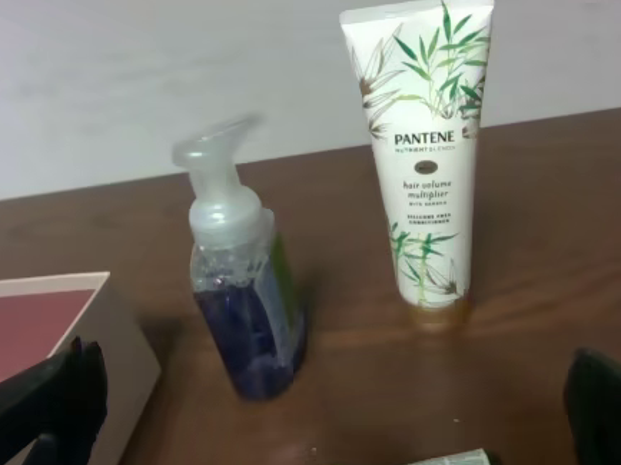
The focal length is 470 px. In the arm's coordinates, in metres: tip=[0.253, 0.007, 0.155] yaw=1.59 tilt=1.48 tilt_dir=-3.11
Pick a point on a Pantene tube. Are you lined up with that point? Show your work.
Pantene tube: pixel (417, 42)
Going straight down, the gripper lands: below the picture
Error right in the picture: about 0.046 m
Error up in the picture: about 0.174 m
Picture right, in the arm's axes = (cos(yaw), sin(yaw)) = (cos(1.59), sin(1.59)) = (-0.019, 1.000)
Picture up, in the arm's axes = (-sin(yaw), cos(yaw)) = (-1.000, -0.019)
Move = error right * picture right + error up * picture up = 0.046 * (-0.019, 1.000) + 0.174 * (-1.000, -0.019) = (-0.175, 0.043) m
New position = tip + move = (0.253, 0.007) + (-0.175, 0.043) = (0.078, 0.050) m
Distance to move = sqrt((-0.175)^2 + 0.043^2) = 0.180 m
Lined up (within 0.02 m)? 0.180 >= 0.02, so no
